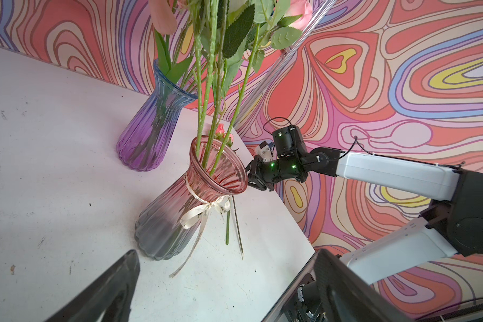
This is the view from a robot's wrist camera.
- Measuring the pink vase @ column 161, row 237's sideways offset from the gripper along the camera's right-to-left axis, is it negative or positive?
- positive
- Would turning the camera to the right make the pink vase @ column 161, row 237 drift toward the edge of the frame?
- yes
